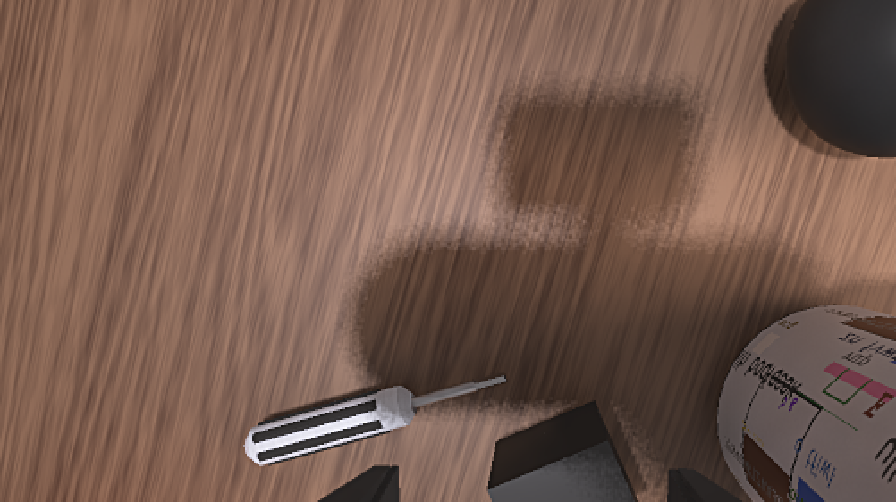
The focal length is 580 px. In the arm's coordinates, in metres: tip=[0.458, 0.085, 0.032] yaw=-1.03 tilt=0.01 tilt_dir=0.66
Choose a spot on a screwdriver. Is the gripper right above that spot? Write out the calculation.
Screwdriver: at (347, 420)
Going straight down, the gripper lands at: (534, 361)
Offset right in the image ≈ -0.059 m
Offset up in the image ≈ -0.016 m
Image right, in the arm's axes = (cos(yaw), sin(yaw)) = (cos(-1.03), sin(-1.03)) = (0.515, -0.857)
Image up, in the arm's axes = (-sin(yaw), cos(yaw)) = (0.857, 0.515)
Move = offset right × image right + offset up × image up = -0.059 × (0.515, -0.857) + (-0.016) × (0.857, 0.515) = (-0.044, 0.042) m
Target = tip + move = (0.458, 0.085) + (-0.044, 0.042) = (0.414, 0.127) m
Distance to move = √((-0.044)² + 0.042²) = 0.061 m
Lined up (within 0.02 m)? 0.061 ≥ 0.02, so no
